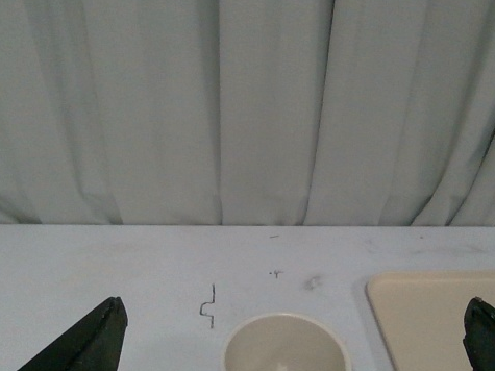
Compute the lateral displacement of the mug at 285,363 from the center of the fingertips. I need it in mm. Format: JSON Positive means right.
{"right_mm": 24}
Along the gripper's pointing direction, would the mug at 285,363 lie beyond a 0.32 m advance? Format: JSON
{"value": false}
